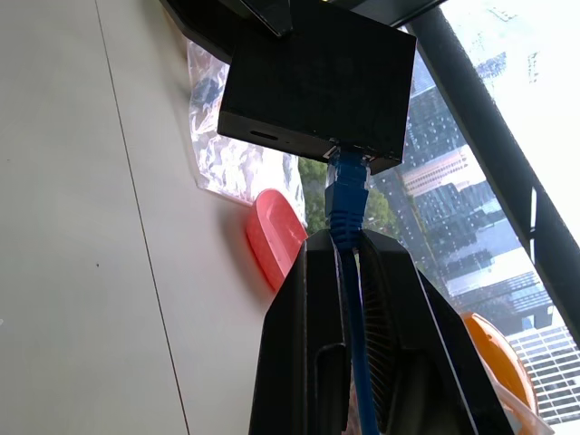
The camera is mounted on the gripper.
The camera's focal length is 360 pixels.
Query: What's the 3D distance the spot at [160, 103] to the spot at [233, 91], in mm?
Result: 344 mm
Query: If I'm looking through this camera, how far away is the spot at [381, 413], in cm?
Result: 6.8 cm
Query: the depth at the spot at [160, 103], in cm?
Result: 41.6 cm
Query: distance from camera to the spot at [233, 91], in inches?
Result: 4.4 in
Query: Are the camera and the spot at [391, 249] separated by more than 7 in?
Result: No
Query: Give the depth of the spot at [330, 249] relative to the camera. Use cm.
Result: 8.1 cm
